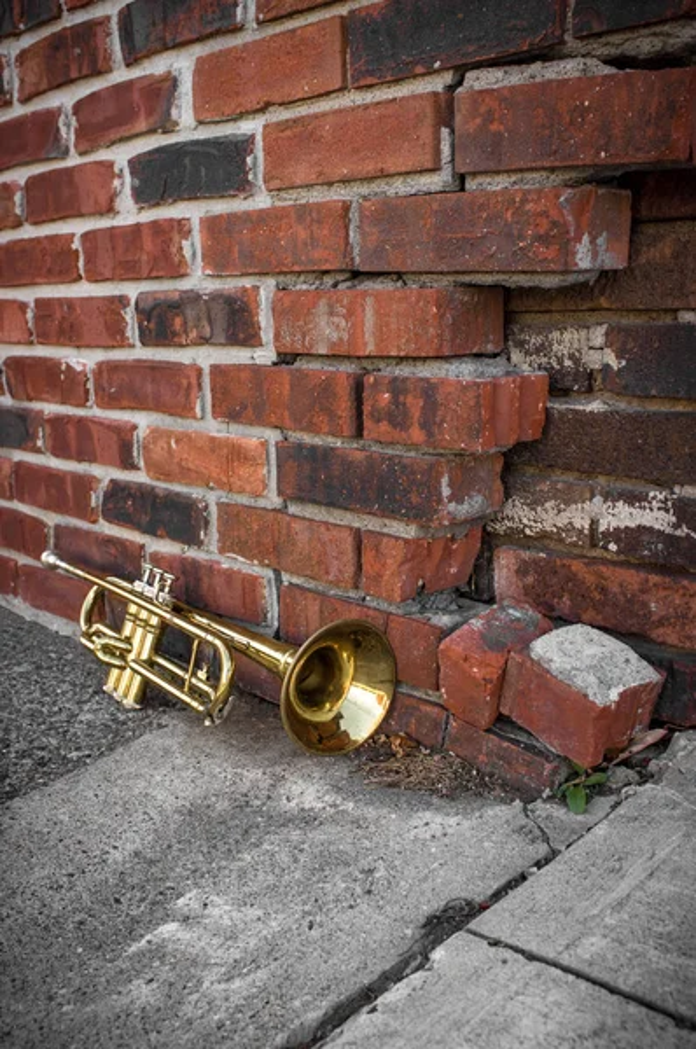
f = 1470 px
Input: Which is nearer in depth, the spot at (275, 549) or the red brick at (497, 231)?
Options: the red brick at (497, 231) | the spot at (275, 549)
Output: the red brick at (497, 231)
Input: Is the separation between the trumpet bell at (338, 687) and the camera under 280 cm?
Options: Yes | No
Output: Yes
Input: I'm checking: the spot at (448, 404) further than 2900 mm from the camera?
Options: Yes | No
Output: No
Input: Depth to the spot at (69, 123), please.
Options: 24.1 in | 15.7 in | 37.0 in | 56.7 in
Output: 56.7 in
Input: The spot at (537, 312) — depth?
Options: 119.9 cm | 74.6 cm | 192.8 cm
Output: 119.9 cm
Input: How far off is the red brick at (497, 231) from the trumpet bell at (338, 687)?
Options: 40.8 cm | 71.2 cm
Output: 40.8 cm
